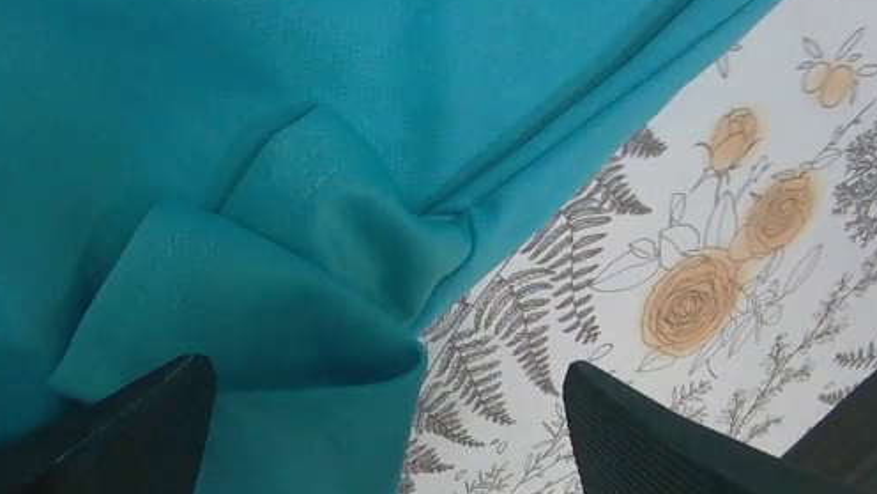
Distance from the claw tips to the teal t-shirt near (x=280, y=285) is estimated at 3.0 cm.
